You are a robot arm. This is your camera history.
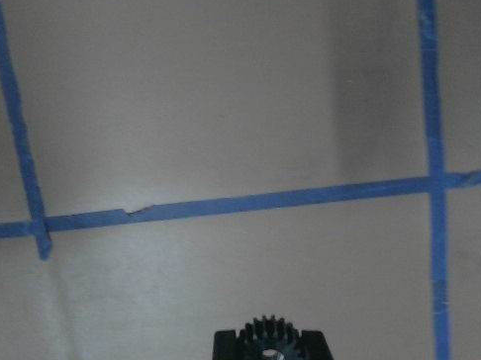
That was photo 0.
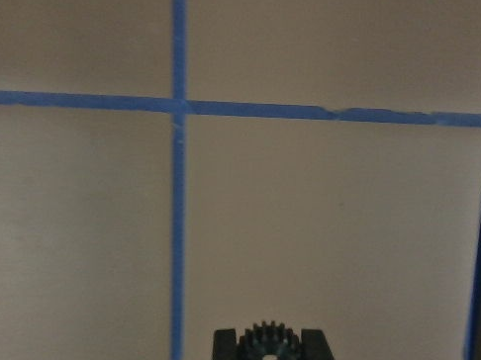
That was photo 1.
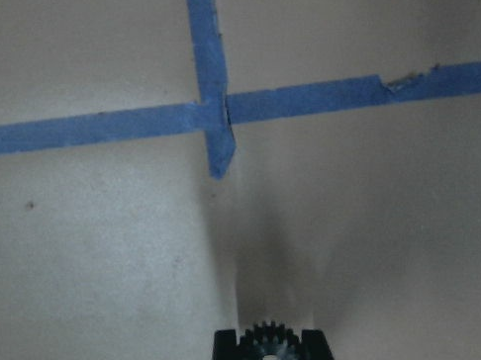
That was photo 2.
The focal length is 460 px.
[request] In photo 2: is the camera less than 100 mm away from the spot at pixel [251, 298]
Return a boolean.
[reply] false
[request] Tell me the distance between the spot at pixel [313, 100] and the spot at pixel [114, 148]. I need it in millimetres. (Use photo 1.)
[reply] 151
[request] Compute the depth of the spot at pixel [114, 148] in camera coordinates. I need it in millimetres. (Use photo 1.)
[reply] 341
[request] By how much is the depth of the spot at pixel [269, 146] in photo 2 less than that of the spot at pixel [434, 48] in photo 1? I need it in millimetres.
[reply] 183
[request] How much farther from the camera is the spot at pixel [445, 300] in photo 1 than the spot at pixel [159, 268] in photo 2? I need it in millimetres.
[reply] 203
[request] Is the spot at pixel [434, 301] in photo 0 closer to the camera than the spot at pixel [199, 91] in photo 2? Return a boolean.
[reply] false
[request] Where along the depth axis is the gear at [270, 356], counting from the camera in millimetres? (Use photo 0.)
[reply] 141
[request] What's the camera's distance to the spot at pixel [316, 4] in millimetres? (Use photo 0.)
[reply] 262
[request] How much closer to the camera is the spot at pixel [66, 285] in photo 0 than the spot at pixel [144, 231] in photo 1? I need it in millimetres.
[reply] 57
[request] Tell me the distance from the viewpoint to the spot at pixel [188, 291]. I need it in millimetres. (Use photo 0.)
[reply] 294
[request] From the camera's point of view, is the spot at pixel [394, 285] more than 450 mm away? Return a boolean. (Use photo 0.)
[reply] false
